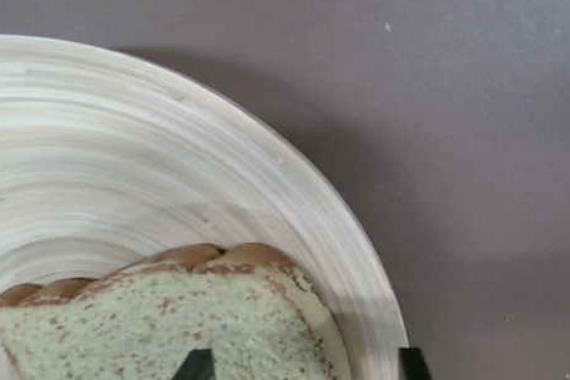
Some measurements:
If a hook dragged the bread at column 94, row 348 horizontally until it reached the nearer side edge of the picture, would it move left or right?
left
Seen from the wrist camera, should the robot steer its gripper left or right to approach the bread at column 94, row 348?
left
